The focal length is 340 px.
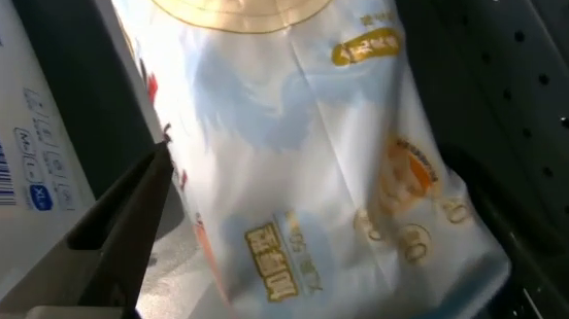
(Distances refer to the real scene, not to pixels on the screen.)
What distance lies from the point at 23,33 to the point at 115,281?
126mm

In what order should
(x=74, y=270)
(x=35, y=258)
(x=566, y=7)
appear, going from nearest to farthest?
(x=74, y=270)
(x=35, y=258)
(x=566, y=7)

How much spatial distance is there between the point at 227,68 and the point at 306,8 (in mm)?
24

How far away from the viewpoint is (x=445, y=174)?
0.085m

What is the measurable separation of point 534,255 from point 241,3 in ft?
0.288

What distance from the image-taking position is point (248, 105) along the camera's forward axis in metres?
0.079

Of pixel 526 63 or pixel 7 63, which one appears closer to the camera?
pixel 7 63

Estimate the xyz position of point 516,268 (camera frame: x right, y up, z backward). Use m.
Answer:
(0.053, -0.025, -0.078)

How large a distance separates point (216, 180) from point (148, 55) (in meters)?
0.037

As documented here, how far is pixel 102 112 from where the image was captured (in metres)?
0.173

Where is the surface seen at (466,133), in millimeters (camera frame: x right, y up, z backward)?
(108, 16, -204)

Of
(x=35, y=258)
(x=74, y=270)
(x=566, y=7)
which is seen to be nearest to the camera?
(x=74, y=270)

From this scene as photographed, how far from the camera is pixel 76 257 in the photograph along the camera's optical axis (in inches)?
2.93

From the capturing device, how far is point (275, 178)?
0.077 meters

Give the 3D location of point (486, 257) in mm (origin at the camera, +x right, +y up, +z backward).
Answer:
(47, -23, -80)

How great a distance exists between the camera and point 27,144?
10.9cm

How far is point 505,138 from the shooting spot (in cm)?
20.5

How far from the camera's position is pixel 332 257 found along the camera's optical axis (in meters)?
0.077

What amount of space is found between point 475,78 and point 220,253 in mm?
194

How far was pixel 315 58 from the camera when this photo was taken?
0.081 m

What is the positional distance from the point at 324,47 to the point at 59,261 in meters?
0.078

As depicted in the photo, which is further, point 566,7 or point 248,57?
point 566,7
